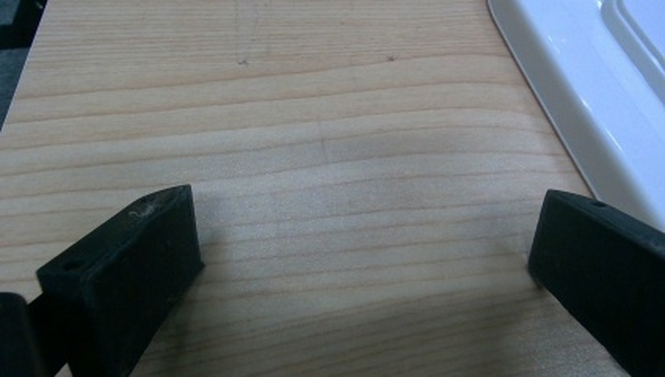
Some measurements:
Q: What distance is pixel (458, 154) from the camera at?
A: 11.1 cm
Q: Estimate depth: pixel (645, 211).
A: 9.6 cm
Q: Of the two, pixel (618, 352) and pixel (154, 124), which is closest to the camera?
A: pixel (618, 352)
Q: what depth is pixel (551, 63) at
A: 11.7 cm
Q: what is distance of pixel (471, 219) to the camera
A: 10.1 cm
Q: What is the depth value of pixel (287, 98)?
A: 12.0 cm
